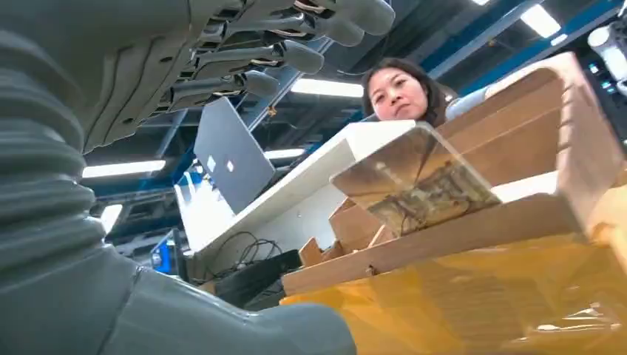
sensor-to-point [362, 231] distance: 11.2 in
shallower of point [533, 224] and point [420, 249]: point [533, 224]
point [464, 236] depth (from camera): 5.3 in
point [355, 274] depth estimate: 7.4 in
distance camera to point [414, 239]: 6.0 in
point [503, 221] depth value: 4.8 in
